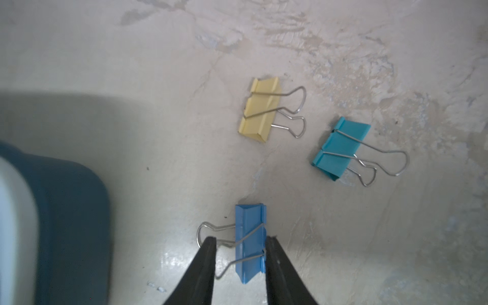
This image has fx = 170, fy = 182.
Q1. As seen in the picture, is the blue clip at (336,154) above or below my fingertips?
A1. above

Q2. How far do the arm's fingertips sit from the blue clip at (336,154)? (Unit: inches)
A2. around 4.4 inches

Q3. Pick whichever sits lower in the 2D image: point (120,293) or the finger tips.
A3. point (120,293)

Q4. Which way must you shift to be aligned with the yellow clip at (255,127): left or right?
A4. right

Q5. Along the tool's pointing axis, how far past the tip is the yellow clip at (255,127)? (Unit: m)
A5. around 0.079 meters

